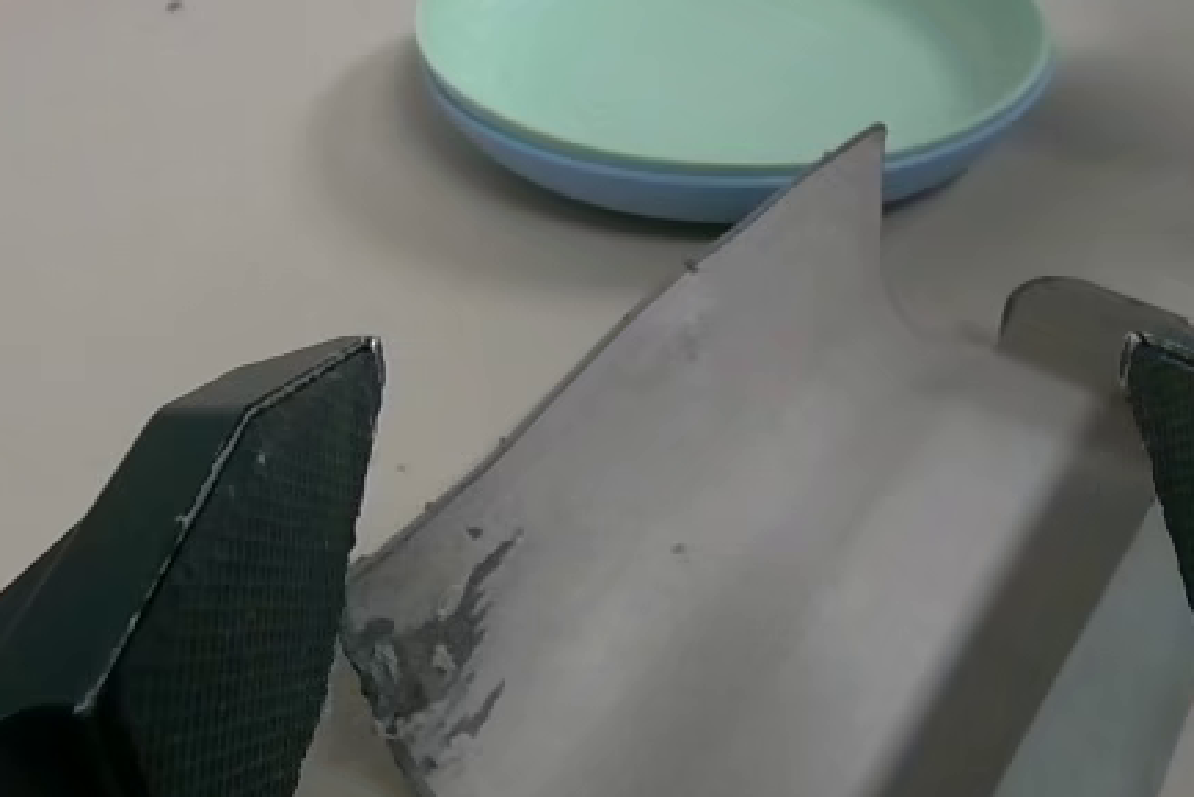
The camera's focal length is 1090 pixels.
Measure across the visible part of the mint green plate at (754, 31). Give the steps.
True span ≈ 19.0 cm
Edges: (417, 31), (1043, 31)
Span in pixels = 1043 - 417 = 626 px
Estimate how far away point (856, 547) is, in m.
0.207
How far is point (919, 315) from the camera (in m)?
0.262
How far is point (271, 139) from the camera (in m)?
0.337
